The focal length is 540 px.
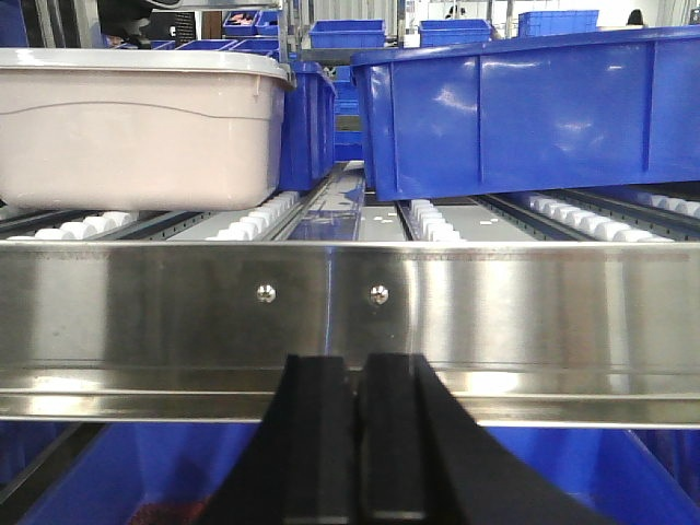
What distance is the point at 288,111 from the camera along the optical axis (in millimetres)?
667

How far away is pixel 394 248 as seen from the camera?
264mm

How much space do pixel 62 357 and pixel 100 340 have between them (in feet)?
0.07

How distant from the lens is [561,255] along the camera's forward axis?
0.26 meters

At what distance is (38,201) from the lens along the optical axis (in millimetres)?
554

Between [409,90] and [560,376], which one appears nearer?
[560,376]

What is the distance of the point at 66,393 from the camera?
280mm

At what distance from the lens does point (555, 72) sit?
61.0 cm

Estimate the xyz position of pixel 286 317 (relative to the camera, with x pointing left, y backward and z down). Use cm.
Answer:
(3.2, -27.3, 3.7)

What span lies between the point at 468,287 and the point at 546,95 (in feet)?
1.42

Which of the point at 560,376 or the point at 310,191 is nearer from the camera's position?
the point at 560,376

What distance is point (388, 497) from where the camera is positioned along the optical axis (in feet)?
0.24

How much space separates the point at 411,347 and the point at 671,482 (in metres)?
0.63

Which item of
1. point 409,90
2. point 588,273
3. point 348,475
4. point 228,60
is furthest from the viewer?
point 409,90

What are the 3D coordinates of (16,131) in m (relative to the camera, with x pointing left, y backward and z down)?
(0.323, -0.529, -0.109)

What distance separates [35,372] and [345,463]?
10.20 inches

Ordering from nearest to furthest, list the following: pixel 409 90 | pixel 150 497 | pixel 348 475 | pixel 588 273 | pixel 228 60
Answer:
pixel 348 475 → pixel 588 273 → pixel 228 60 → pixel 409 90 → pixel 150 497

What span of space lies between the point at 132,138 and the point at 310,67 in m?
0.26

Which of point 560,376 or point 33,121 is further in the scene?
point 33,121

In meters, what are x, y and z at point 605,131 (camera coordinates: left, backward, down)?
(-0.295, -0.626, -0.130)

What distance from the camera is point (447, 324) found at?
0.27m

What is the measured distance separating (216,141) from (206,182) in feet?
0.14

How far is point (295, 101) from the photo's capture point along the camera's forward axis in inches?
26.22
